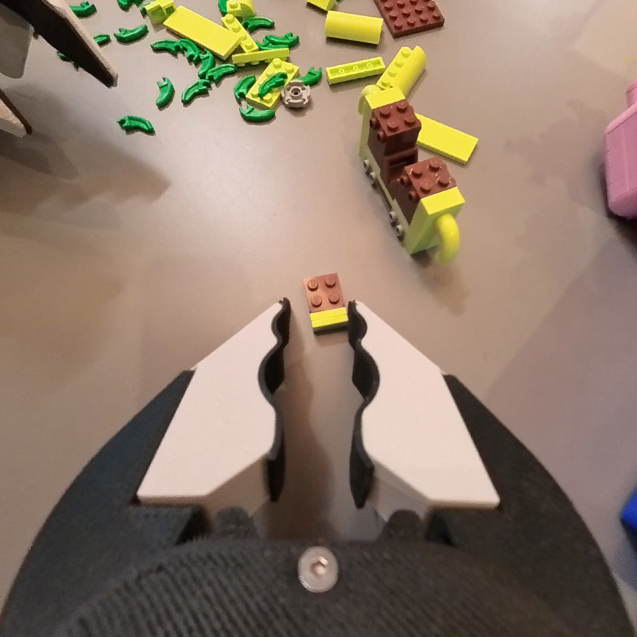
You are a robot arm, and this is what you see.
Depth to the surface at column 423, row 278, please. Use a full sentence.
The surface at column 423, row 278 has a depth from the camera of 16.1 centimeters.
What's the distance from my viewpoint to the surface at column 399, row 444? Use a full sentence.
The distance between the lens and the surface at column 399, row 444 is 7.2 centimeters.
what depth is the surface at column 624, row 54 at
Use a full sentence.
The depth of the surface at column 624, row 54 is 20.2 centimeters.
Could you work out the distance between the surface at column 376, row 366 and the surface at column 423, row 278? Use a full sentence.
From the surface at column 376, row 366 to the surface at column 423, row 278 it is 8.0 centimeters.
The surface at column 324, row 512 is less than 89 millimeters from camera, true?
no
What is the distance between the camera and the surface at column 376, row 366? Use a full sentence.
Along the camera's viewing axis, the surface at column 376, row 366 is 9.6 centimeters out.
